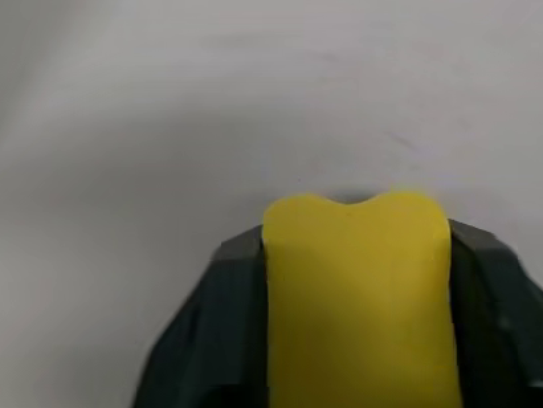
Camera distance of pixel (440,54)?
=> 136 mm
depth from camera for pixel (436,325)
=> 80 mm
Tell me the distance between the camera and pixel (527,330).
=> 63 mm
Depth to pixel (358,244), please.
=> 87 mm
Quick one: pixel (400,76) nearer the lens than pixel (478,274)? Yes or no?
=> No
